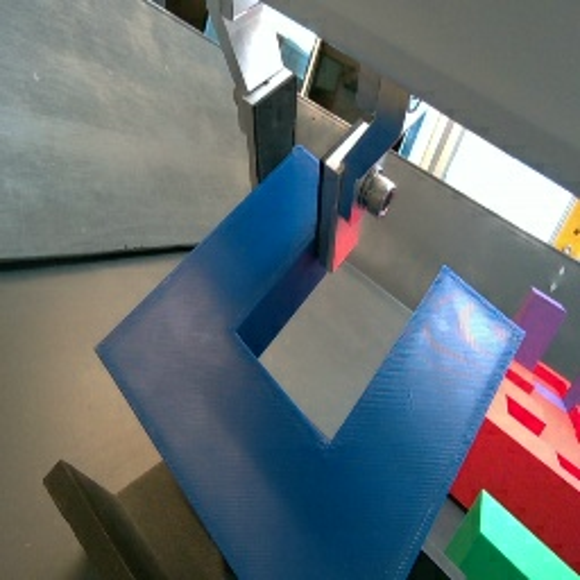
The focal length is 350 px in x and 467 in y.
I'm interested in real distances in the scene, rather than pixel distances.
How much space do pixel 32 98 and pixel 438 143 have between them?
538 mm

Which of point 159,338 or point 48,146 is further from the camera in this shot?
point 48,146

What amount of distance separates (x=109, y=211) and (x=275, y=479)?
0.735ft

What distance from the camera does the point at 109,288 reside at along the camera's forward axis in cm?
25.4

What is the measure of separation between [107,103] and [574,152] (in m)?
0.327

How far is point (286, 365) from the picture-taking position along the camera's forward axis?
0.281 metres

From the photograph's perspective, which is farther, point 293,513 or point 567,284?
point 567,284

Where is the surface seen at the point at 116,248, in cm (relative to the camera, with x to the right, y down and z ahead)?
(-13.3, -2.5, 28.1)

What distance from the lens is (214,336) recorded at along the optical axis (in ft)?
0.531

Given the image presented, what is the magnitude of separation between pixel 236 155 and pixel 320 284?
0.163m

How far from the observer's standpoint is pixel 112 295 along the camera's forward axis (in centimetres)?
24.9

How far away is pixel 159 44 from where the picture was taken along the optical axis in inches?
14.72

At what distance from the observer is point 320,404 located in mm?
264

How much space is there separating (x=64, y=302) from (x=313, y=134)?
47.5cm

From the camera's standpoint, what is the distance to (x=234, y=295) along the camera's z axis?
0.554ft

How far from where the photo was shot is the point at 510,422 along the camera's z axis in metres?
0.240

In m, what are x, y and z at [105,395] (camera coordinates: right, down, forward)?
(-0.094, 0.042, 0.186)

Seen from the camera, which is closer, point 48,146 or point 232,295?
point 232,295

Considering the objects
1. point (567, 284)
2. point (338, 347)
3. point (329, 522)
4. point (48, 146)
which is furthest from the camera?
point (567, 284)

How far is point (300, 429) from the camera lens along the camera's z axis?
146mm

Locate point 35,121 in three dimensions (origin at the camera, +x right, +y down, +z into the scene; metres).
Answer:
(-0.176, -0.090, 0.248)

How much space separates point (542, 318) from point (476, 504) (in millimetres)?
235

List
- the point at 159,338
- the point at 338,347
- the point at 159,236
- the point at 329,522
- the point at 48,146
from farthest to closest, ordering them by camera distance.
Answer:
the point at 338,347, the point at 159,236, the point at 48,146, the point at 159,338, the point at 329,522
